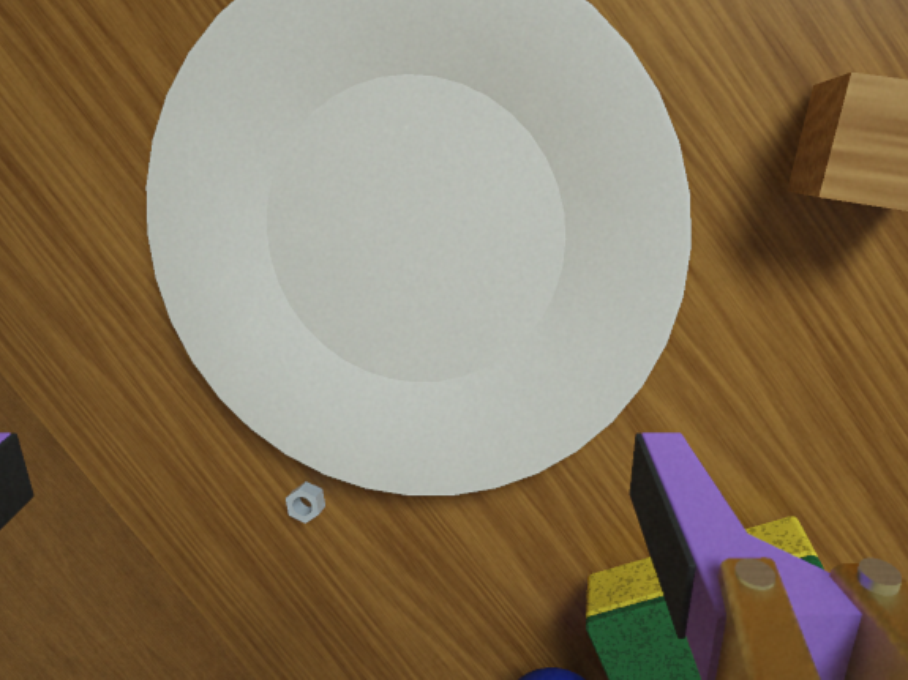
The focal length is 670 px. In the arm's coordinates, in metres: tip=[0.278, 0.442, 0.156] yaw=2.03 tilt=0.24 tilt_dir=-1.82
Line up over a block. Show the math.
Block: at (885, 142)
Going straight down, the gripper lands at: (500, 275)
Gap right in the image ≈ 0.137 m
Gap up in the image ≈ 0.057 m
Image right, in the arm's axes = (cos(yaw), sin(yaw)) = (cos(2.03), sin(2.03)) = (-0.443, 0.896)
Image up, in the arm's axes = (-sin(yaw), cos(yaw)) = (-0.896, -0.443)
Move = gap right · image right + gap up · image up = 0.137 · (-0.443, 0.896) + 0.057 · (-0.896, -0.443) = (-0.112, 0.098) m
Target = tip + move = (0.278, 0.442) + (-0.112, 0.098) = (0.166, 0.540) m
Distance to move = √((-0.112)² + 0.098²) = 0.149 m
Lined up before moving (within 0.02 m)? 0.149 ≥ 0.02, so no
